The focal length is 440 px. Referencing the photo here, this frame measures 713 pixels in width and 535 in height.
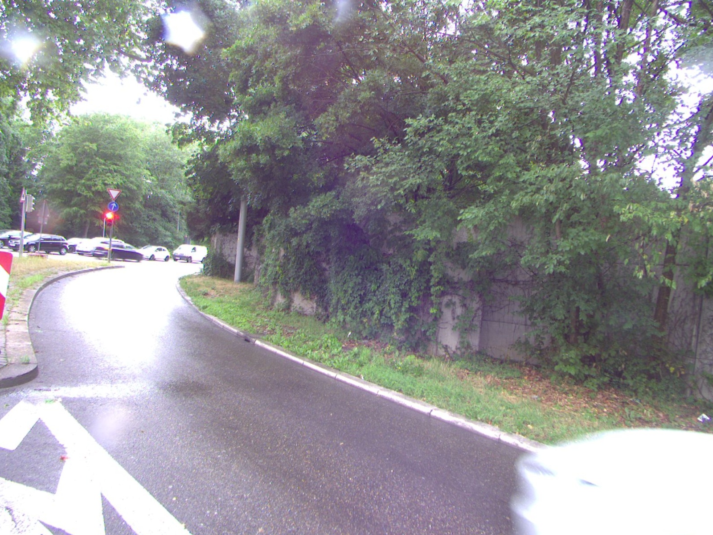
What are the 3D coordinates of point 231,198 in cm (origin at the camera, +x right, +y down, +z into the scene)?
(-715, -377, 2526)

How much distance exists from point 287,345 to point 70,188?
54988mm

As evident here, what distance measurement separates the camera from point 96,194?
61.3 metres

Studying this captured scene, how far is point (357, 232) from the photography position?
10803 millimetres

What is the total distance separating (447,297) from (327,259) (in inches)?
194

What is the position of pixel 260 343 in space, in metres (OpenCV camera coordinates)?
(-2.09, 1.59, 9.56)

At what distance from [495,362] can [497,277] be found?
6.50 feet

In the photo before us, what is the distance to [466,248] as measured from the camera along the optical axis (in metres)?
8.81

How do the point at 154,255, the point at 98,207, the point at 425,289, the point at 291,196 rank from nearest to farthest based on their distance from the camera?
the point at 425,289 < the point at 291,196 < the point at 154,255 < the point at 98,207

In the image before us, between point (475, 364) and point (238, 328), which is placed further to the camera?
point (238, 328)

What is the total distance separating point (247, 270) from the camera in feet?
81.4

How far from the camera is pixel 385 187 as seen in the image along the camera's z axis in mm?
7115

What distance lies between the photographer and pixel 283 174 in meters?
9.76

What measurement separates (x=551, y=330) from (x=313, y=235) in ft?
16.4

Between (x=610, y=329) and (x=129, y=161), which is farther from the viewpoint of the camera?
(x=129, y=161)

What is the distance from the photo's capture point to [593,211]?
233 inches

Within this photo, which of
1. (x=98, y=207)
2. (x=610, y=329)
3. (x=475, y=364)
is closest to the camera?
(x=610, y=329)

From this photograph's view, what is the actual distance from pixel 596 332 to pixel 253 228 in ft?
66.5

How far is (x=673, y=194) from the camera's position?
508cm

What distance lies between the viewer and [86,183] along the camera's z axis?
52.8 m

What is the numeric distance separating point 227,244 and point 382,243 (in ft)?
56.2

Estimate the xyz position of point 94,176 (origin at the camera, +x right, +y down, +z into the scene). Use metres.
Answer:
(-31.34, -10.44, 53.18)

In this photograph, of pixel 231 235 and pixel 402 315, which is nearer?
pixel 402 315
